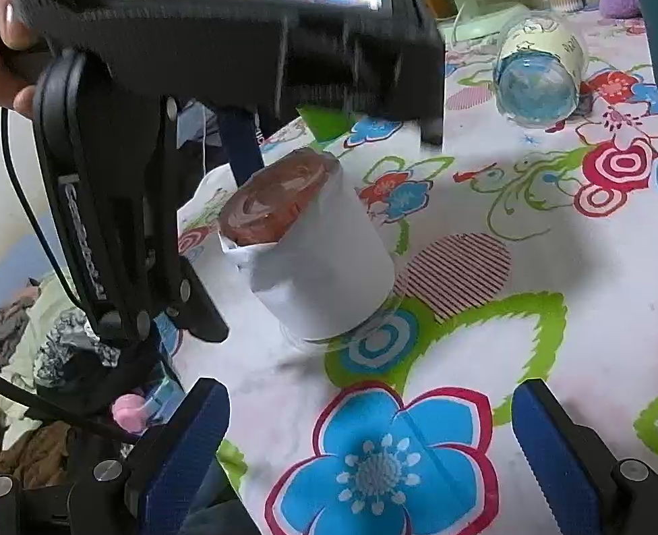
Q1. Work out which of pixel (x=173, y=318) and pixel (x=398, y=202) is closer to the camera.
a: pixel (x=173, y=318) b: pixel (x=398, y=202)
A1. a

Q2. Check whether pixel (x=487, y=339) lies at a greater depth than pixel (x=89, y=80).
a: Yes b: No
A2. a

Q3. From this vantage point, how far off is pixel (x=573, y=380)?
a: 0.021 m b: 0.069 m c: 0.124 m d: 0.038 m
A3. c

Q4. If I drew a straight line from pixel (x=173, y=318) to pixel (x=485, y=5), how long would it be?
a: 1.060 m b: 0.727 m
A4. b

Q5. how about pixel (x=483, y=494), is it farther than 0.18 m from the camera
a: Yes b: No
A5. b

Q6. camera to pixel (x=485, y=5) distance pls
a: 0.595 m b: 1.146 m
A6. a

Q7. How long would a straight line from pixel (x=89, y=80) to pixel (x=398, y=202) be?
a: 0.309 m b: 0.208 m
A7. b

